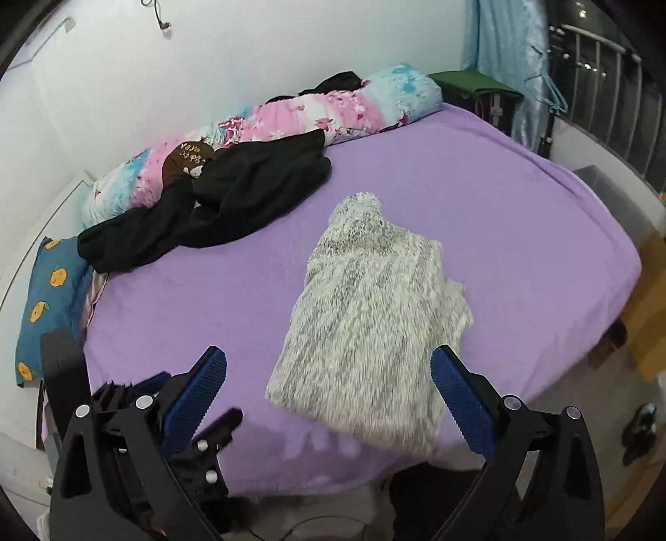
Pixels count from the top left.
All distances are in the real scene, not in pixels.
Q: How far are the spot at (498, 145) and the spot at (152, 311) from each other?
A: 1359 mm
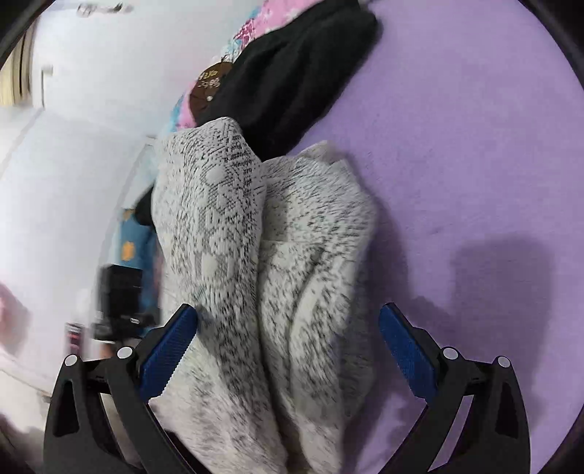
Q: How far are the spot at (398, 297) and the spot at (423, 348) from each other?
A: 76 mm
